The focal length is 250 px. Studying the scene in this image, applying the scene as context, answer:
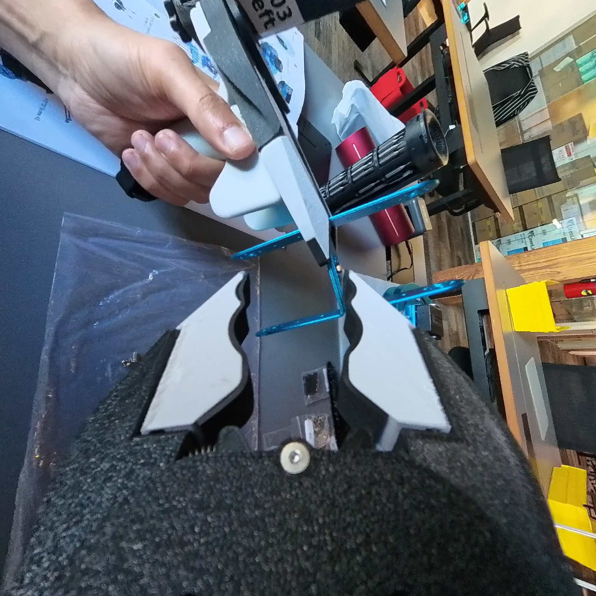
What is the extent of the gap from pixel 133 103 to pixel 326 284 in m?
0.28

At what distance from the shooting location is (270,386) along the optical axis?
285 mm

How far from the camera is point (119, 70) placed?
0.14 meters

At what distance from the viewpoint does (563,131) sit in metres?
3.19

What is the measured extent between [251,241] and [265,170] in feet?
0.57

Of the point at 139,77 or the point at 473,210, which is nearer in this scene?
the point at 139,77

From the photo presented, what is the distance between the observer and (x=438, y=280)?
97.22 inches

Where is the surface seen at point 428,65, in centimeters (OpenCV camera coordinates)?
(178.2, -317.6, 342.3)

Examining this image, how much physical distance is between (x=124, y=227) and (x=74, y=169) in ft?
0.18

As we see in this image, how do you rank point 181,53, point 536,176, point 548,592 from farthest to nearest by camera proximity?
point 536,176 > point 181,53 > point 548,592

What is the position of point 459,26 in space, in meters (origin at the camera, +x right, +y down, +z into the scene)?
(0.999, -1.677, 1.546)

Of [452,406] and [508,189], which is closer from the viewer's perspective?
[452,406]

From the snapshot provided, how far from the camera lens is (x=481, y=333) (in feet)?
3.50

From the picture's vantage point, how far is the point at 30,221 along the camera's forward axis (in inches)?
7.17

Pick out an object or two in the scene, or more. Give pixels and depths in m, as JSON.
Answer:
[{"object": "dark table", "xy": [32, 225], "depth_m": 0.182}, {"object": "blue bracket", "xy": [335, 290], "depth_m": 0.142}]

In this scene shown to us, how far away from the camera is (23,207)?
0.593ft

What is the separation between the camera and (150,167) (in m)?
0.16

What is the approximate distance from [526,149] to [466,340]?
1854mm
